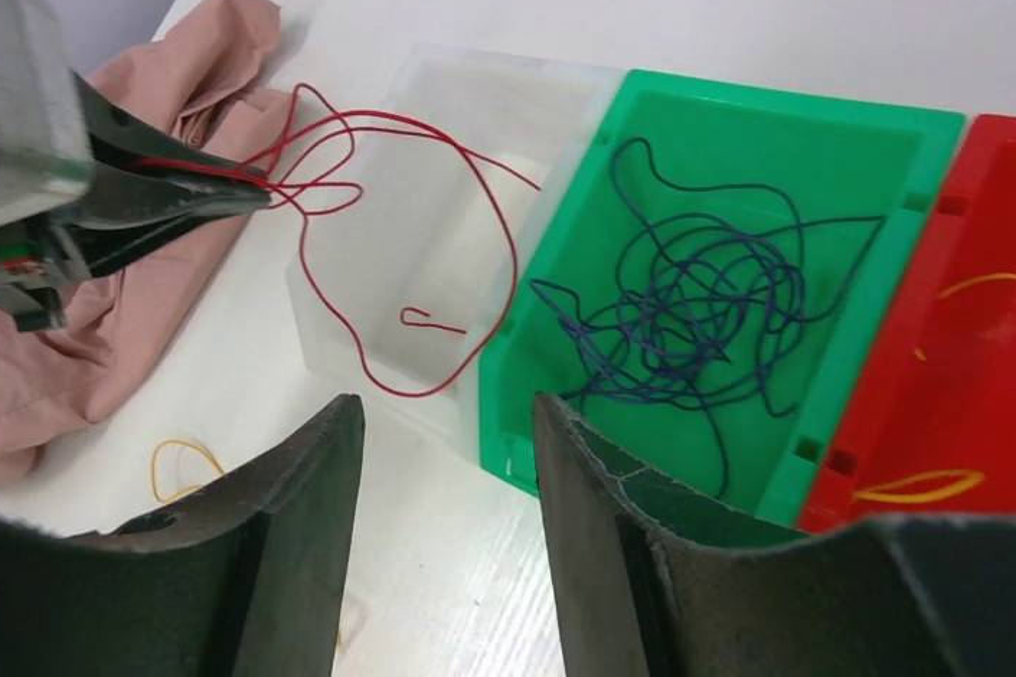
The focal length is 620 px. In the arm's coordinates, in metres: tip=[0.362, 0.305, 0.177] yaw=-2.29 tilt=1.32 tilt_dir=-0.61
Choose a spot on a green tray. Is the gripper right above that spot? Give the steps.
Green tray: pixel (855, 154)
Where the gripper would land: (597, 498)
Offset right in the image ≈ 0.120 m
Offset up in the image ≈ 0.107 m
Image right, in the arm's axes = (cos(yaw), sin(yaw)) = (cos(-2.29), sin(-2.29)) = (-0.659, -0.752)
Image up, in the arm's axes = (-sin(yaw), cos(yaw)) = (0.752, -0.659)
Move = offset right · image right + offset up · image up = 0.120 · (-0.659, -0.752) + 0.107 · (0.752, -0.659) = (0.001, -0.161) m
New position = tip + move = (0.362, 0.305) + (0.001, -0.161) = (0.363, 0.144) m
Distance to move = √(0.001² + (-0.161)²) = 0.161 m
Lined up (within 0.02 m)? 0.161 ≥ 0.02, so no
